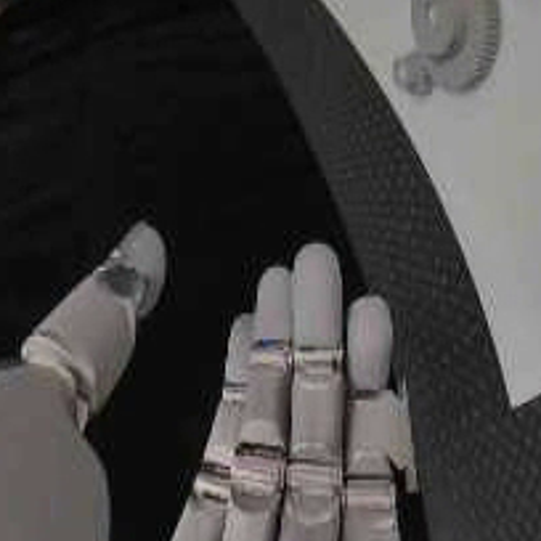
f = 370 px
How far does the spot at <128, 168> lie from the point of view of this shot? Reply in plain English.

Measured from the camera, the spot at <128, 168> is 88.0 cm away.

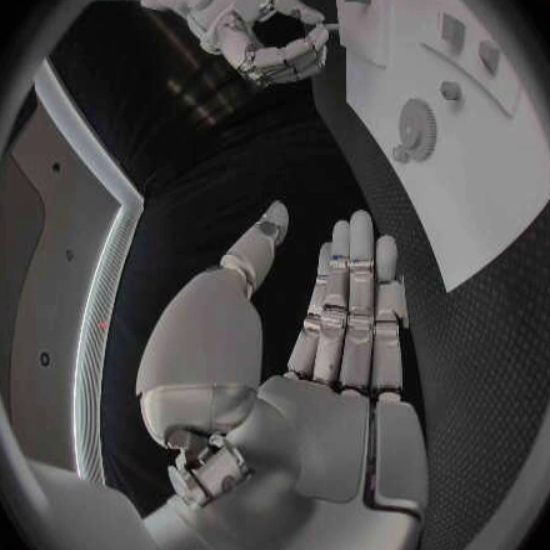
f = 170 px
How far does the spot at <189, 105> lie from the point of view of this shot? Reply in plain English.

Measured from the camera, the spot at <189, 105> is 89.7 cm away.

